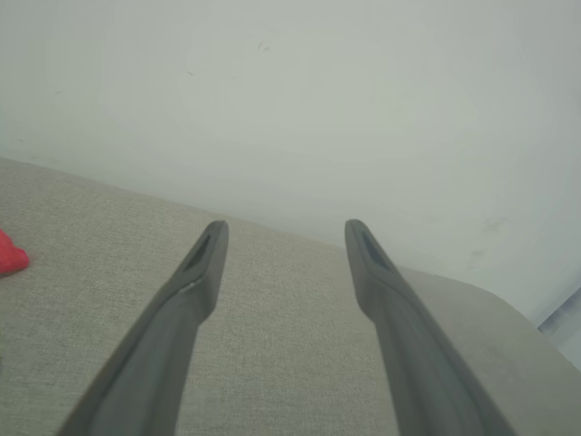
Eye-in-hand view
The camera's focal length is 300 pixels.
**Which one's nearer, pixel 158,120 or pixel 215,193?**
Pixel 158,120

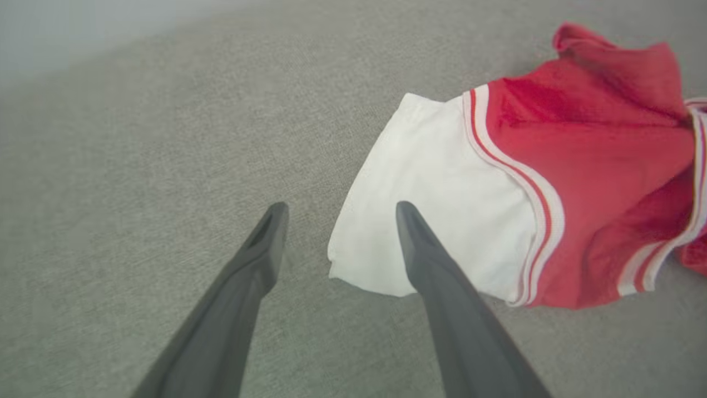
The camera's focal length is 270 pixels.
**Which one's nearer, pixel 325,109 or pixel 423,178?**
Pixel 423,178

